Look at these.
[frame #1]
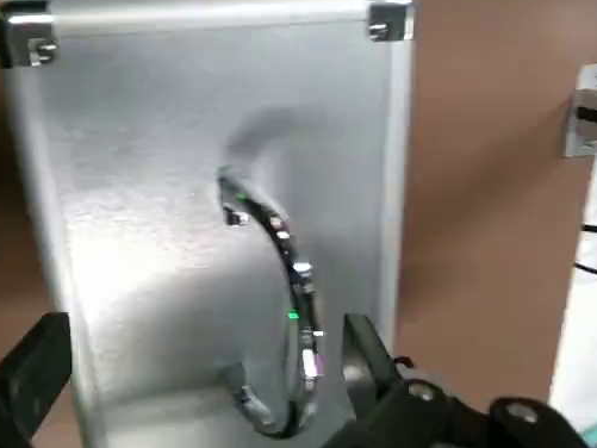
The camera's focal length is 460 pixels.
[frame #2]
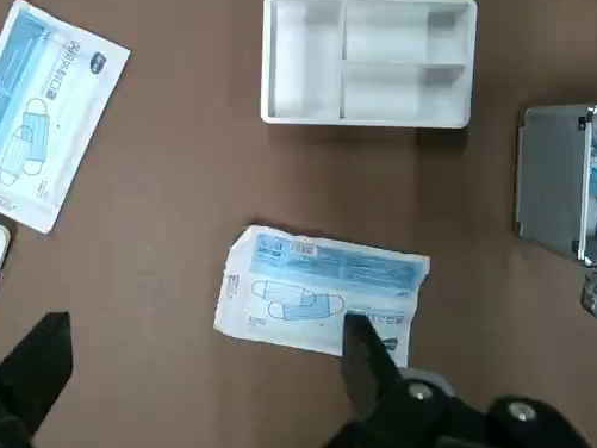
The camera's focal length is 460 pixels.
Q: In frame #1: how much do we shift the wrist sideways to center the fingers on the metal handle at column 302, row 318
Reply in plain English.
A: For the metal handle at column 302, row 318: 1.3 in to the right.
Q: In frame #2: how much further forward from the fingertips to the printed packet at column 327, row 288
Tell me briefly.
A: Roughly 15.4 in.
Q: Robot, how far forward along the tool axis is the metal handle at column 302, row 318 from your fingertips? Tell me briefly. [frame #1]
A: Roughly 0.4 in.
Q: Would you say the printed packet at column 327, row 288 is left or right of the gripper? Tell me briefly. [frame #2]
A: Right!
